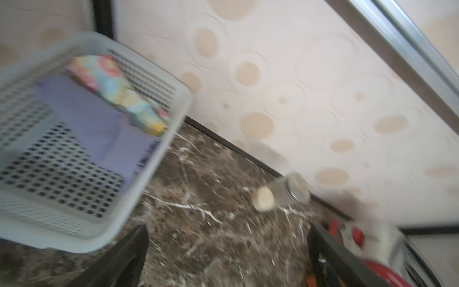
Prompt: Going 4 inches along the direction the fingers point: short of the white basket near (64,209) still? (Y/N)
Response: Y

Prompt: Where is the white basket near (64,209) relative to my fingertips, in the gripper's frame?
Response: left 11.3 inches, down 5.5 inches, forward 5.5 inches

